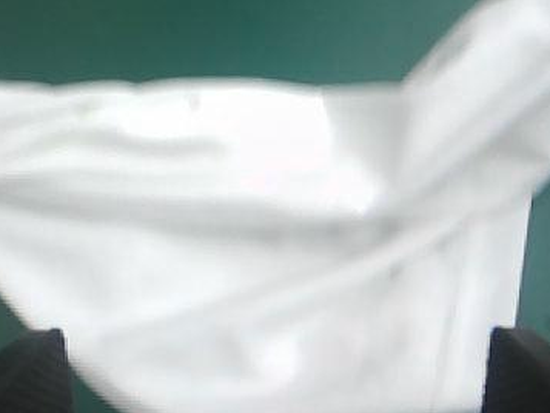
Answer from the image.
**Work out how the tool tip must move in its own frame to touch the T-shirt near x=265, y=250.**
0.1 centimetres to the left; 6.0 centimetres down; 17.4 centimetres forward

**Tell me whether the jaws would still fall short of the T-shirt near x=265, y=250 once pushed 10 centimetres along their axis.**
yep

